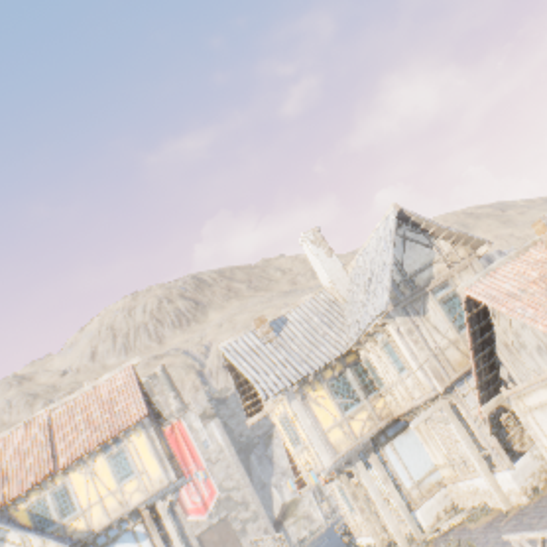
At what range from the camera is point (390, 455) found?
25186mm

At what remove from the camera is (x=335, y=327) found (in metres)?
26.5

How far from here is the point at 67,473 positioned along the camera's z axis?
31.3 meters

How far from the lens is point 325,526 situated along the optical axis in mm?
47286

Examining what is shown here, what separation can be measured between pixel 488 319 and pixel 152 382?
59499 mm

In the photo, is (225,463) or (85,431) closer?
(85,431)

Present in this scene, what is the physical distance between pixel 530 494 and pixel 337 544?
19.3 m

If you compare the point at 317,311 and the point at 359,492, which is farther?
the point at 359,492

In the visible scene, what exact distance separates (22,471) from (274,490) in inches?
1500

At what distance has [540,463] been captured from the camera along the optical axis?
20.4 metres

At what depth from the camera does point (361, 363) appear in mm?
25605

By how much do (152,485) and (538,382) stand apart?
1962cm

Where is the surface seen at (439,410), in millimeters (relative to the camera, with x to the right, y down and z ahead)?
(5974, 4614, 22741)

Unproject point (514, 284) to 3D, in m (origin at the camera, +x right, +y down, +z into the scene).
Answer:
(6.16, 0.28, 15.56)

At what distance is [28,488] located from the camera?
101 ft

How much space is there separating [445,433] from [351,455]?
146 inches

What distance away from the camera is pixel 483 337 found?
17.0 m

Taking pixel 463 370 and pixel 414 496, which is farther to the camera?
pixel 414 496

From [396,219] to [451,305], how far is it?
3651 millimetres

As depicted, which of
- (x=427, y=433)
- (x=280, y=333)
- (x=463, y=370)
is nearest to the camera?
(x=463, y=370)

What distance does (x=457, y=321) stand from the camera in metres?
21.8

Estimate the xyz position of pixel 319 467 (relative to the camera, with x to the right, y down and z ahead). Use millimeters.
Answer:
(1976, 6721, 24837)

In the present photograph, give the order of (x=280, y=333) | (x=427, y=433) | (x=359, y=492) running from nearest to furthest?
(x=427, y=433) < (x=280, y=333) < (x=359, y=492)
